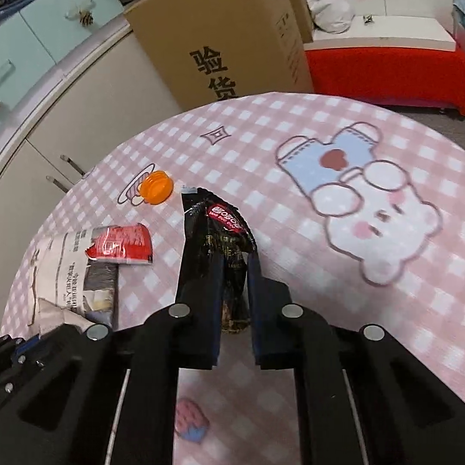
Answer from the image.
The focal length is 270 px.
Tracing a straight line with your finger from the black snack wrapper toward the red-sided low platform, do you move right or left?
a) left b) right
b

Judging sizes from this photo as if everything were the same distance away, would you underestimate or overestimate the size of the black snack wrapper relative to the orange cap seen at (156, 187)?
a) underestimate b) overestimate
b

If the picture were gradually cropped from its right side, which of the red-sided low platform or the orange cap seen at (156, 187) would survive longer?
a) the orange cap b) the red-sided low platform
a

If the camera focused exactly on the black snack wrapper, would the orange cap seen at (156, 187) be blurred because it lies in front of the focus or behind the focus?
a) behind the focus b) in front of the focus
a

